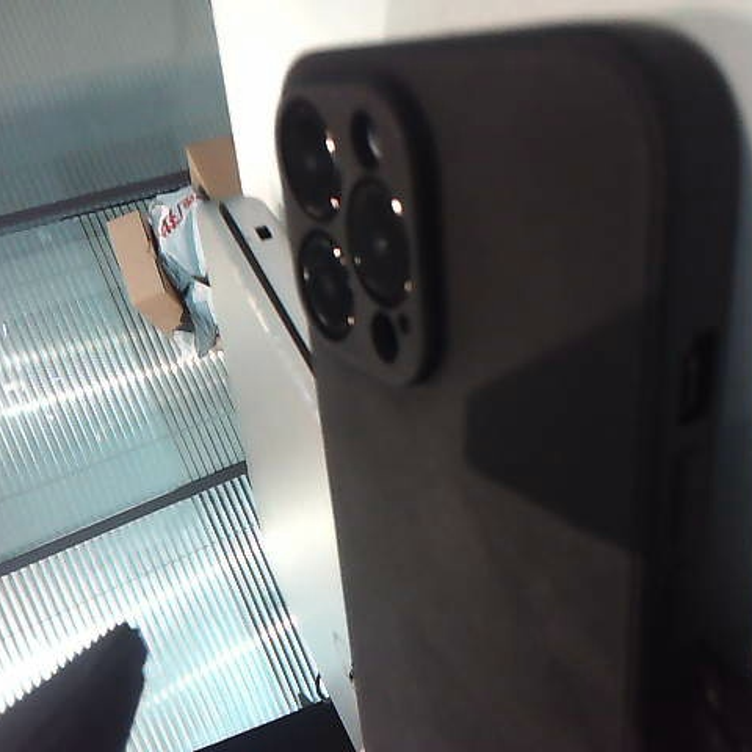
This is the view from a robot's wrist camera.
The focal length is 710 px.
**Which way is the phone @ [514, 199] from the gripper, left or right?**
right

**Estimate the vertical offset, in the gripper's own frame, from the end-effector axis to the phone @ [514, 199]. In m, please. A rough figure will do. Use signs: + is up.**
0.06

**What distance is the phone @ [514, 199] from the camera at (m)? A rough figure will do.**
0.07

